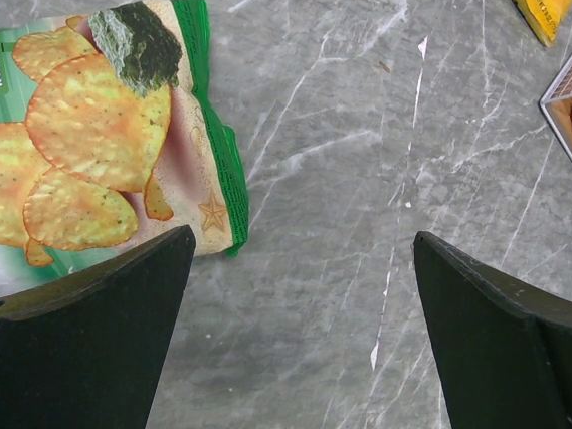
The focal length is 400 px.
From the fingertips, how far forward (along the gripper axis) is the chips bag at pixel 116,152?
5.2 centimeters
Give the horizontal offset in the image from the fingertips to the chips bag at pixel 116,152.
left: 9.2 centimeters
